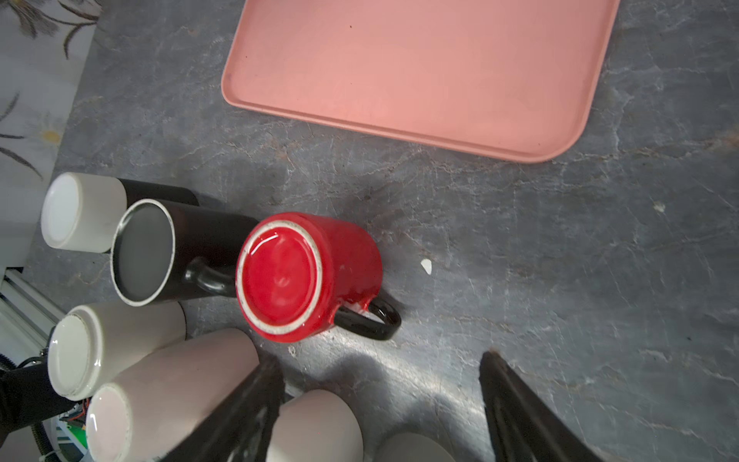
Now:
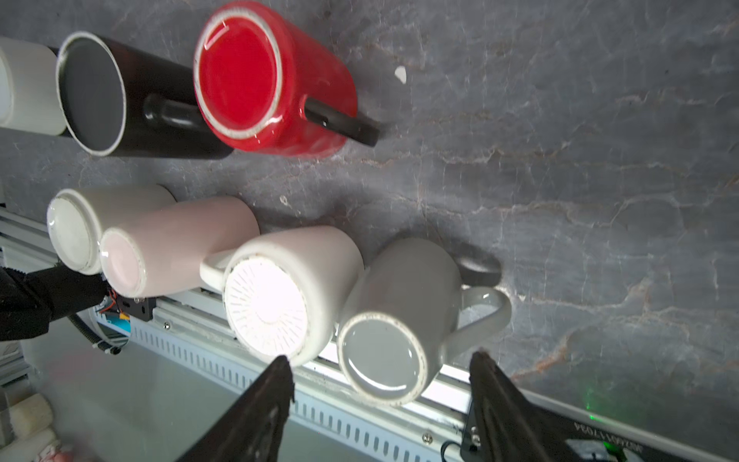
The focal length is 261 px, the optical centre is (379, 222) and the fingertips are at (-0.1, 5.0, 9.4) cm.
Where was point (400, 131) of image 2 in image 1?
[420, 317]
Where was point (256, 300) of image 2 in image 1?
out of view
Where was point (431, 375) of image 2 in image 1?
out of view
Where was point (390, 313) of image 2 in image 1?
out of view
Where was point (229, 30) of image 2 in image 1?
[278, 237]
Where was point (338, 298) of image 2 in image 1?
out of view
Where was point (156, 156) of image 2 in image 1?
[181, 300]
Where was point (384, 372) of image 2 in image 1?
out of view
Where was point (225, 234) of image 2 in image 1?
[224, 386]
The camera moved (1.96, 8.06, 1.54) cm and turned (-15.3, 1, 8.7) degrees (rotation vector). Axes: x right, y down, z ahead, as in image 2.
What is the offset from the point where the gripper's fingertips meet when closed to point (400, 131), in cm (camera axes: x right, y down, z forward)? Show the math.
Match in image 1: (420, 317)
Lens distortion: small, but non-square pixels can throw off triangulation
Depth by eye ≈ 21.9 cm
Right of the camera ≈ 1.7 cm
Down from the camera ≈ -7.2 cm
From the fingertips = (right, down, depth) − fingertips = (1.7, -7.2, 21.9) − (-0.1, 5.0, 9.4) = (1.8, -12.2, 12.5) cm
Between the fingers? no
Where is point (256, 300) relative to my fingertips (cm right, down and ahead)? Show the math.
Match in image 1: out of view, so can't triangulate
Depth by eye ≈ 18.4 cm
Right of the camera ≈ -8.7 cm
Down from the camera ≈ 5.2 cm
From the fingertips = (right, down, depth) − fingertips = (-8.7, 5.2, 18.4) − (-0.1, 5.0, 9.4) = (-8.6, 0.2, 9.0) cm
Between the fingers? no
